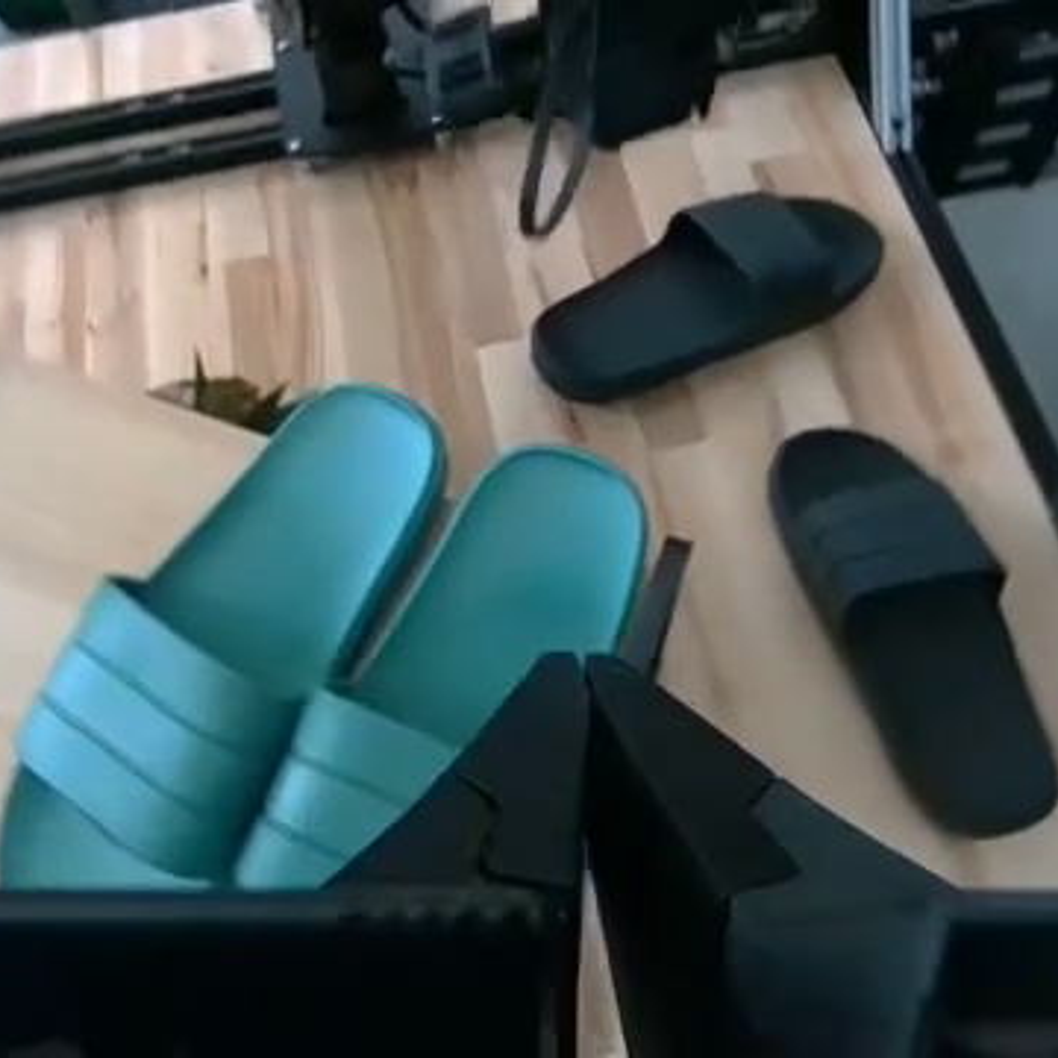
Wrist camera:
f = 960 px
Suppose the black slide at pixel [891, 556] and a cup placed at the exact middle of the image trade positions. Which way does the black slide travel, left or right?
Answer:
Left.
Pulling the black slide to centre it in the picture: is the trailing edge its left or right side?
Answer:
Right.
